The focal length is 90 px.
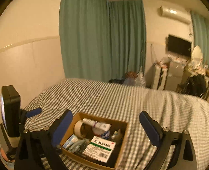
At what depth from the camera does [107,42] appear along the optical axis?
1965 millimetres

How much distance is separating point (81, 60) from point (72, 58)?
19.3 centimetres

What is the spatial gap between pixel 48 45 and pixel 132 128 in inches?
36.85

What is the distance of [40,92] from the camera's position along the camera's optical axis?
0.629m

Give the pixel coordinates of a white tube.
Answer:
(96, 124)

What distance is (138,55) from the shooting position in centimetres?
201.5

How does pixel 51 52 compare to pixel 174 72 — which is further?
pixel 174 72

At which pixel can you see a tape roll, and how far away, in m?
(78, 127), 0.302 m

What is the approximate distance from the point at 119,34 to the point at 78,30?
1.353 metres

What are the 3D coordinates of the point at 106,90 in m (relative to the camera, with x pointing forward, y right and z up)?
(0.647, 0.014, -0.042)

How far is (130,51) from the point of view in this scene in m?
2.065

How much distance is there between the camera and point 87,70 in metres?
1.390

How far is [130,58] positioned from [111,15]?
4.473 feet

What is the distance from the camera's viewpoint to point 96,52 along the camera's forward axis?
1.534 metres

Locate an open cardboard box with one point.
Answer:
[123,138]

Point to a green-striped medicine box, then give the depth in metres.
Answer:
[100, 148], 0.204 metres

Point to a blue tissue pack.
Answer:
(71,142)

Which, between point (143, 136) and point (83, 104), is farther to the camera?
point (83, 104)

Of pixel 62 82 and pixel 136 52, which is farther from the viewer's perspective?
pixel 136 52

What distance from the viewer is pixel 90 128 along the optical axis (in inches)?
14.16

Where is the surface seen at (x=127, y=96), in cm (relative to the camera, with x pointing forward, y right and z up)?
(55.4, 15.4, -7.8)

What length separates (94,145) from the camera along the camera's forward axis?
0.217 metres
